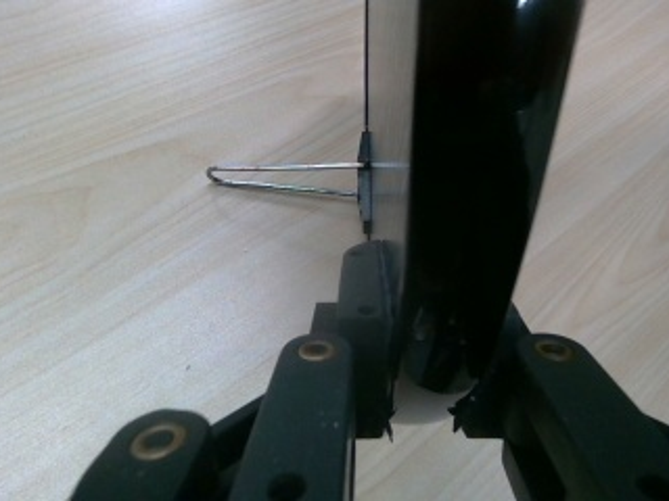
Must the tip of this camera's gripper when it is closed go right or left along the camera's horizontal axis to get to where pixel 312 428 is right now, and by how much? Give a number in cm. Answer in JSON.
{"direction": "left", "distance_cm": 2.0}

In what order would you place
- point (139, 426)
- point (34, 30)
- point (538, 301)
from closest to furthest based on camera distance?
point (139, 426) → point (538, 301) → point (34, 30)

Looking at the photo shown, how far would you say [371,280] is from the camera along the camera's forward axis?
0.09 metres

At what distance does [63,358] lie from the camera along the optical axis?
179 millimetres

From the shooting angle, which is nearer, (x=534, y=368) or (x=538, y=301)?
(x=534, y=368)

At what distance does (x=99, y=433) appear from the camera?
17.0 centimetres

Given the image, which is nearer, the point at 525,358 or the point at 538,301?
the point at 525,358

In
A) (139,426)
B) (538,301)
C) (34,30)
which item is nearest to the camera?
(139,426)

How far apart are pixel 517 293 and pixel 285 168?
129mm

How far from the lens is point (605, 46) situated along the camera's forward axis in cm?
29.9

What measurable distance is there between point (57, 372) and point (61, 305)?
0.03 m

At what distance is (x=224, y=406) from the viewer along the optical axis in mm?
179

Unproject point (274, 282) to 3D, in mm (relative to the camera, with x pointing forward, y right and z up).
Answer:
(201, -26, -14)

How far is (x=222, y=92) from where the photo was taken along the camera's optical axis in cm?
23.8

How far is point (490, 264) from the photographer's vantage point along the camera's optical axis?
56 millimetres

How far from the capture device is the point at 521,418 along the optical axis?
7.0cm

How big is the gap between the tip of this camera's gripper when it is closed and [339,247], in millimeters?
101

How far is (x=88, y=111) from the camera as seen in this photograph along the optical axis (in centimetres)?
22.2

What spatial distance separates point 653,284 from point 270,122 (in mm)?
218

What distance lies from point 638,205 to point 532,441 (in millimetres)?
236

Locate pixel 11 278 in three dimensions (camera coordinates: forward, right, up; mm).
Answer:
(188, -127, -11)

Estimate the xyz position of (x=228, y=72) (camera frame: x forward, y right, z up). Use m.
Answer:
(0.244, -0.055, 0.094)

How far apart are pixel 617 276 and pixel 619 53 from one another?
17.4 cm

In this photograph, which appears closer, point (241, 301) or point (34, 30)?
point (241, 301)

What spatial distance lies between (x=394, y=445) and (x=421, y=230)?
0.15 m

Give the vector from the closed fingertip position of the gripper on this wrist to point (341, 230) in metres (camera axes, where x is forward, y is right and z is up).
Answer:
(0.103, -0.014, 0.017)

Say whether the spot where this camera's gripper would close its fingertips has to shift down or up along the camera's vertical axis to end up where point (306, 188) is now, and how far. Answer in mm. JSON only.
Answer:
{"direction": "up", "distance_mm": 37}
